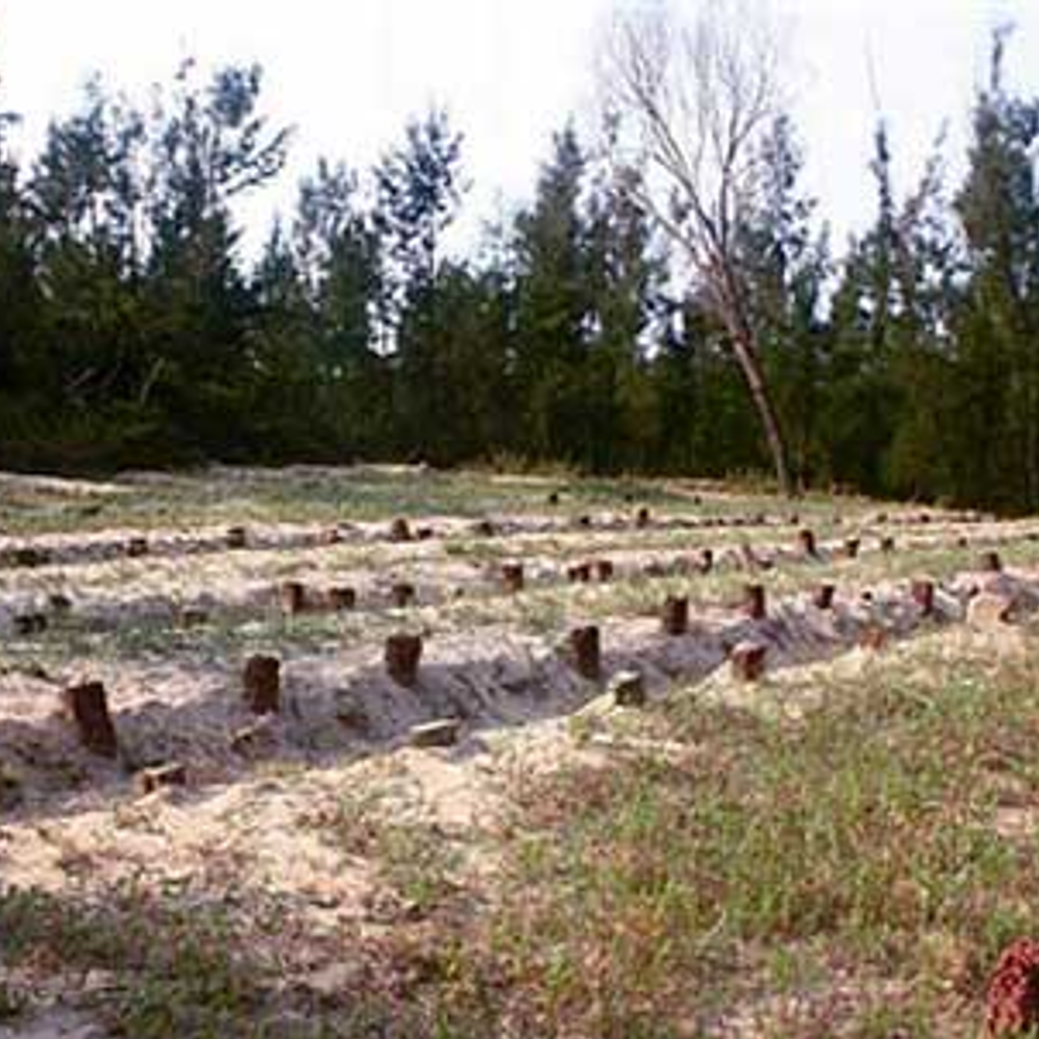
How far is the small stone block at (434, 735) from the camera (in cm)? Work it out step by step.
Edges: (408, 735), (461, 733)
Physical size ≈ 21.9 cm
Size in the image = √((461 - 408)² + (735 - 733)²) = 53 px
Focal length ≈ 1390 px
Distance from the camera = focal length · physical size / size in the image = 1390 · 21.9 / 53 = 574.4 cm
